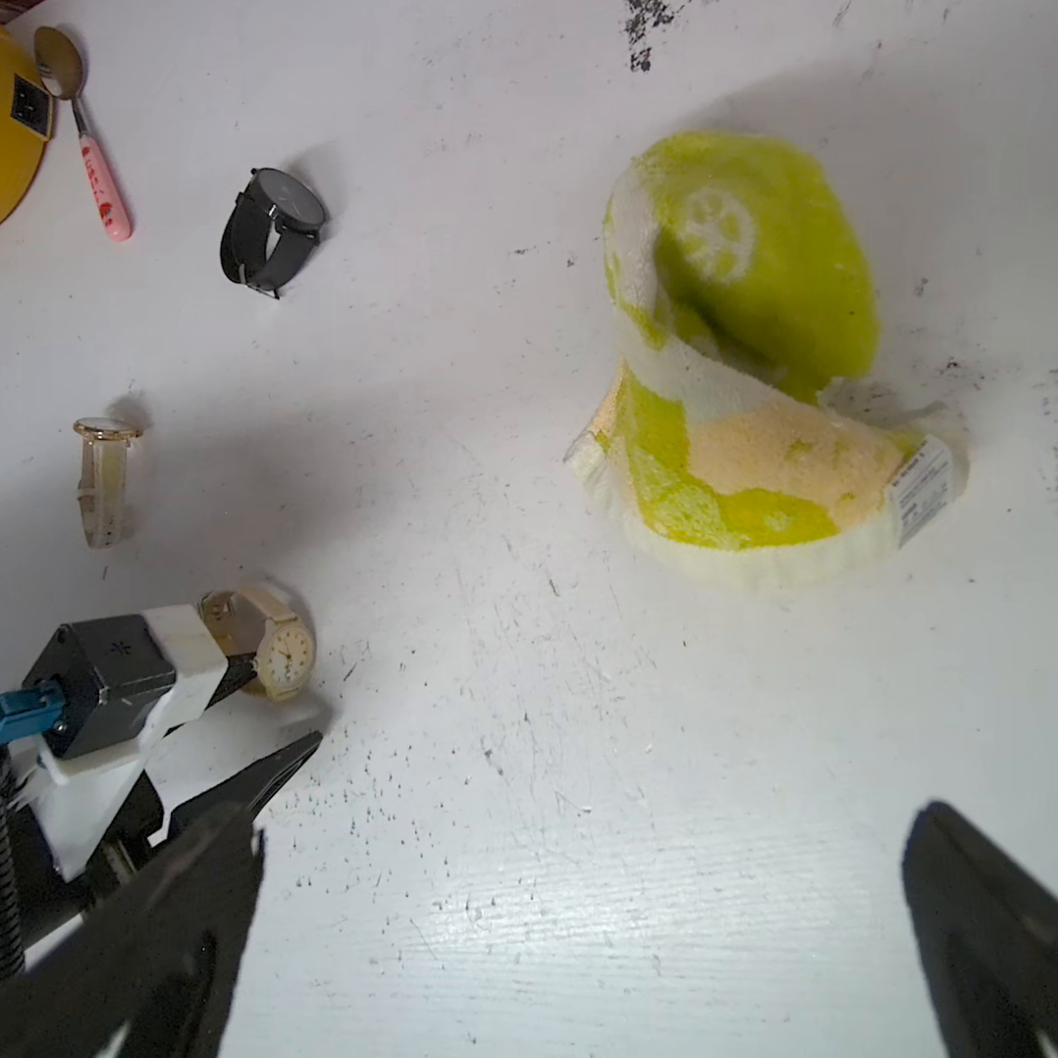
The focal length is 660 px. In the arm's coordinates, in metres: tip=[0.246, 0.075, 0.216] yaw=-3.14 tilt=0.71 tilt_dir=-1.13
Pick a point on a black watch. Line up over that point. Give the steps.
Black watch: at (276, 209)
Where the gripper would land: (750, 668)
Offset right in the picture ≈ -0.236 m
Offset up in the picture ≈ 0.216 m
Picture right, in the arm's axes = (cos(yaw), sin(yaw)) = (cos(-3.14), sin(-3.14)) = (-1.000, -0.002)
Picture up, in the arm's axes = (-sin(yaw), cos(yaw)) = (0.002, -1.000)
Move = offset right × picture right + offset up × picture up = -0.236 × (-1.000, -0.002) + 0.216 × (0.002, -1.000) = (0.236, -0.216) m
Goal = tip + move = (0.246, 0.075) + (0.236, -0.216) = (0.482, -0.141) m
Length of the move = √(0.236² + (-0.216)²) = 0.320 m
Already lined up (within 0.02 m)? 0.320 ≥ 0.02, so no
